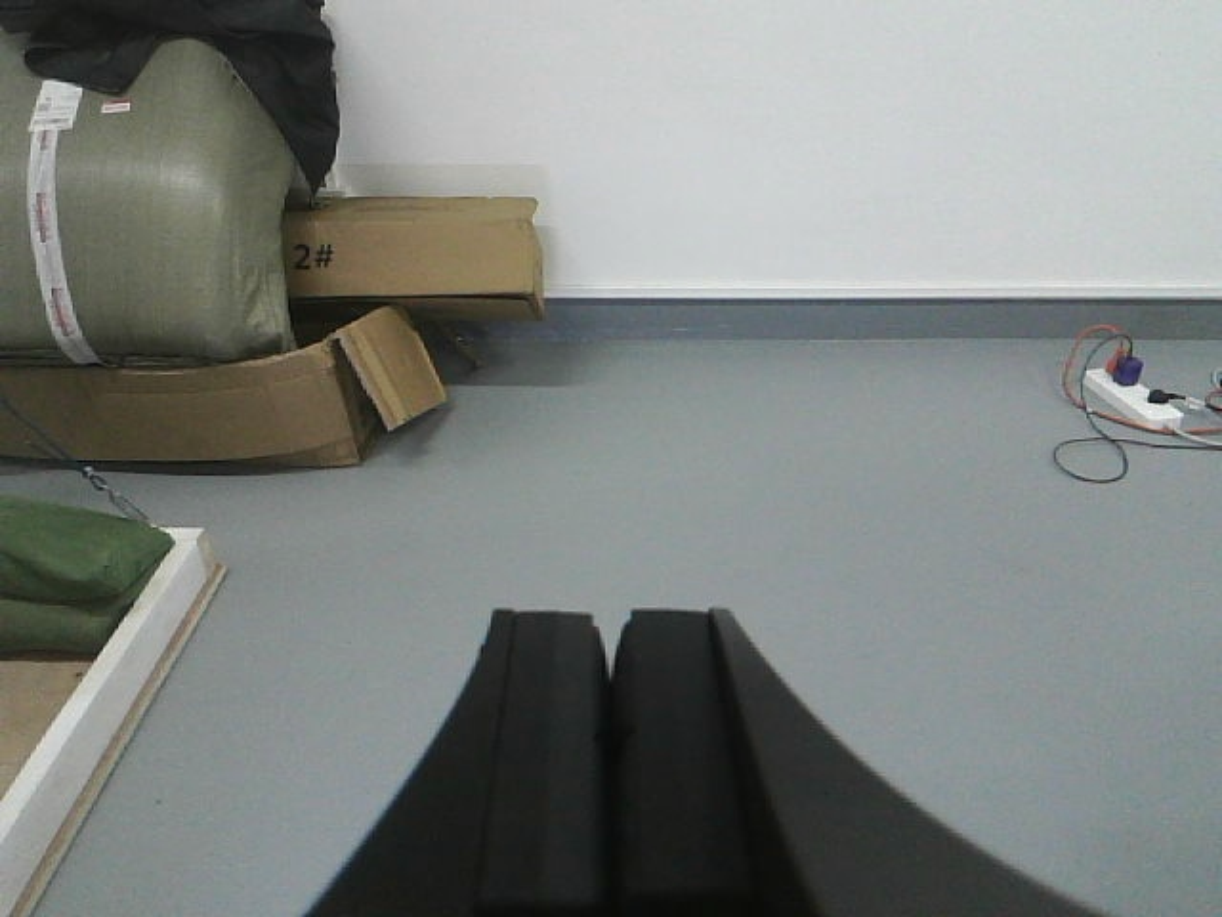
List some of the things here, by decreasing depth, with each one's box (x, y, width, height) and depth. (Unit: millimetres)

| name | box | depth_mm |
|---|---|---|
| white power strip | [1085, 369, 99, 61] | 1918 |
| cardboard box | [283, 197, 261, 124] | 1865 |
| black cloth | [0, 0, 340, 189] | 1736 |
| cardboard box | [0, 308, 445, 158] | 1720 |
| large green bundle | [0, 34, 296, 329] | 1584 |
| green fabric bag | [0, 495, 174, 162] | 1290 |
| white wooden frame | [0, 529, 223, 388] | 1130 |

